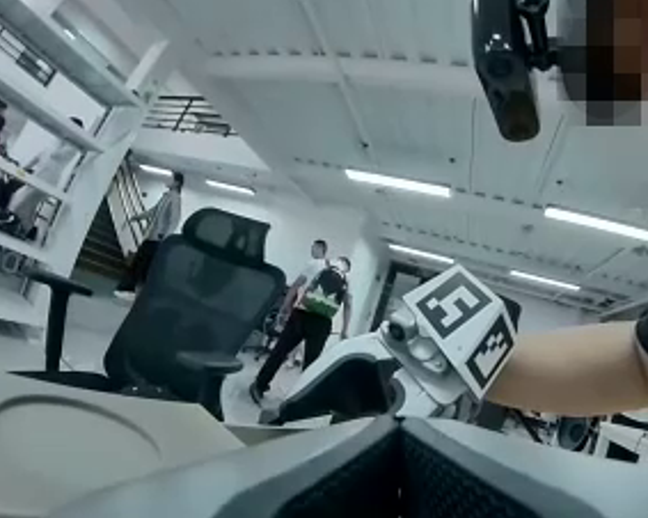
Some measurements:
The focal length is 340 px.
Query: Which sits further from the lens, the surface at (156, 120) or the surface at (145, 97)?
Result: surface at (156, 120)
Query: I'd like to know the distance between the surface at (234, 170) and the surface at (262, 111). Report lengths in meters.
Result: 1.52
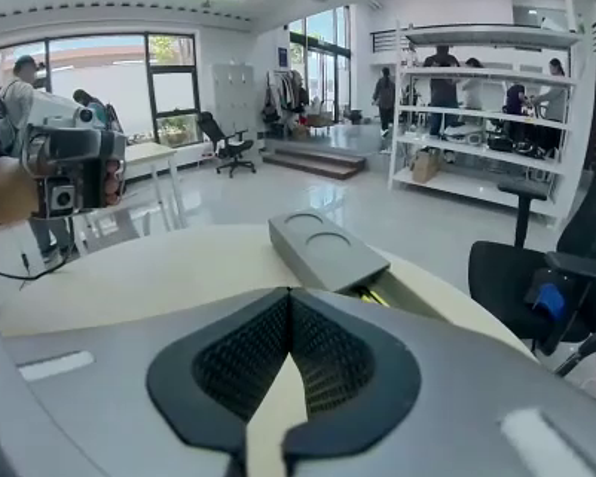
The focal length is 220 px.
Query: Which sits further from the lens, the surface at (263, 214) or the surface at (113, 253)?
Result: surface at (263, 214)
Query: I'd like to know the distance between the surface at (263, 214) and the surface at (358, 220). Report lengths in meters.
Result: 0.96
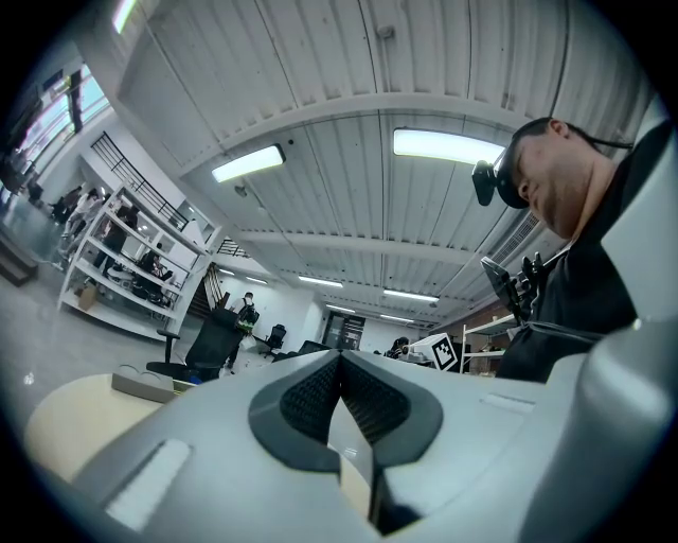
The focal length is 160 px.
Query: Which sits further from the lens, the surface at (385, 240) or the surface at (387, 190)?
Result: surface at (385, 240)
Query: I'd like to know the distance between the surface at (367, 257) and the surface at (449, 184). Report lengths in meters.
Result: 2.01
